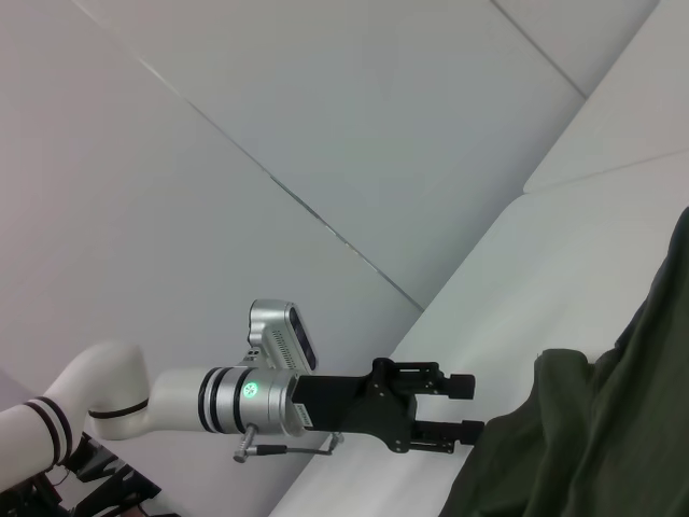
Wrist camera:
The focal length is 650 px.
<question>What's the z-distance of the spot at pixel x=407, y=210 from the camera? Give it in cm. Just the number.</question>
<answer>99.4</answer>
<question>Give me the range from the camera to the spot at pixel x=422, y=497. Give it in cm. Just the number.</question>
<answer>56.9</answer>
<question>Can you tell how far the spot at pixel x=81, y=194 is from the camera? Give it in cm. Just the number.</question>
<answer>86.9</answer>
<question>The spot at pixel x=335, y=327 or the spot at pixel x=637, y=417: which one is nearer the camera?</question>
<answer>spot at pixel x=637, y=417</answer>
<question>As seen in the photo, which lies farther from the camera: the spot at pixel x=342, y=107 or the spot at pixel x=567, y=485?</question>
<answer>spot at pixel x=342, y=107</answer>
